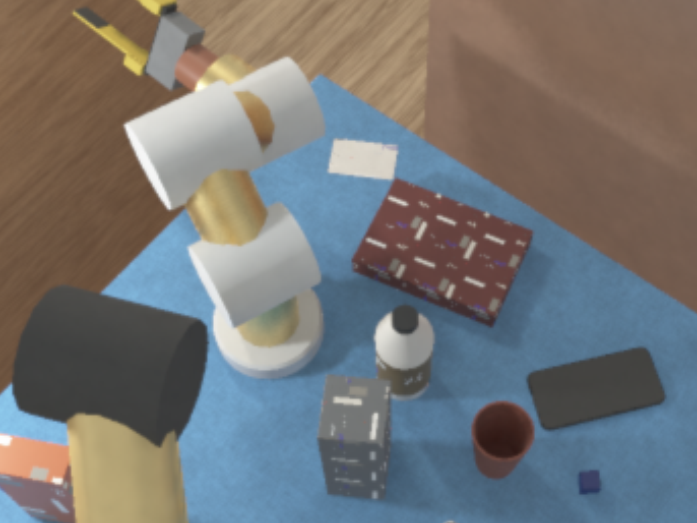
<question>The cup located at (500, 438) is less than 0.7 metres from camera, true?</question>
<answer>no</answer>
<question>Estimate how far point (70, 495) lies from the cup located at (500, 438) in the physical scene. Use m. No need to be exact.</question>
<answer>about 0.5 metres</answer>
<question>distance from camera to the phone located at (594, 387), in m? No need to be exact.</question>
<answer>about 1.3 metres</answer>
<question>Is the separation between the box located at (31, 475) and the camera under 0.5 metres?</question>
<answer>no</answer>
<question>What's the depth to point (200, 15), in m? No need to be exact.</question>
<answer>about 2.5 metres</answer>
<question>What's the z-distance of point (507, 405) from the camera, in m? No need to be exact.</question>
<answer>about 1.2 metres</answer>
